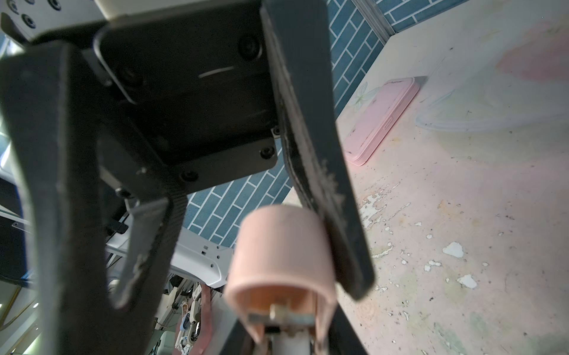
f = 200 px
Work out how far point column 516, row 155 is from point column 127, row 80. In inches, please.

Around 14.8 inches, point to point.

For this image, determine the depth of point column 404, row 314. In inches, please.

Approximately 10.3 inches.

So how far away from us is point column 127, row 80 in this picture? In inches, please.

I'd estimate 2.4 inches.

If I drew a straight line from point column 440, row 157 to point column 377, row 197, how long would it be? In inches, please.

Somewhere around 4.6 inches.

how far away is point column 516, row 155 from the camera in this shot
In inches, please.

Around 9.7 inches.

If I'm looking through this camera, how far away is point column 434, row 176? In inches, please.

12.4 inches.

